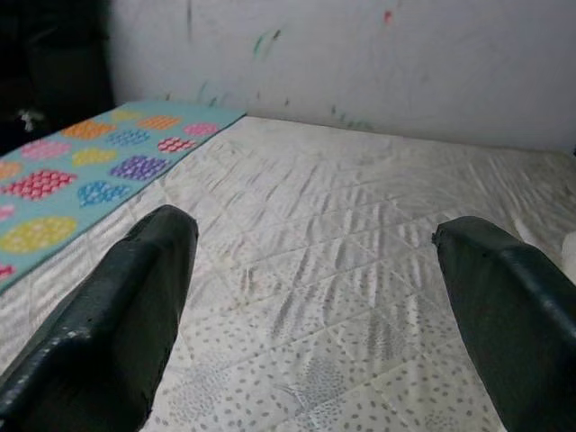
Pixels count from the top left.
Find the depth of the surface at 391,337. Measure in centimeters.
55.8
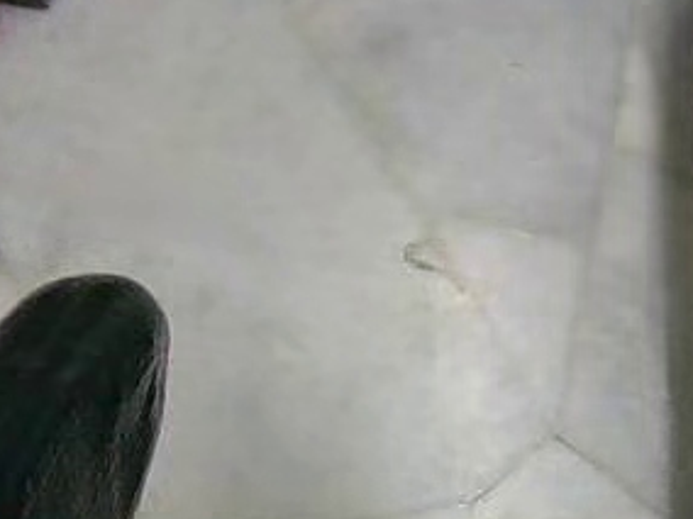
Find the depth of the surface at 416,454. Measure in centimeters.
72.0
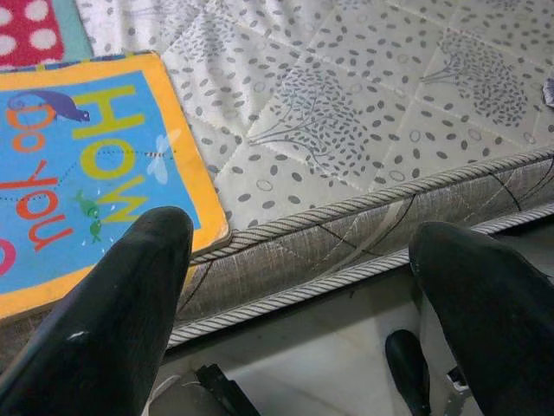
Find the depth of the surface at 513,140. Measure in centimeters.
28.7
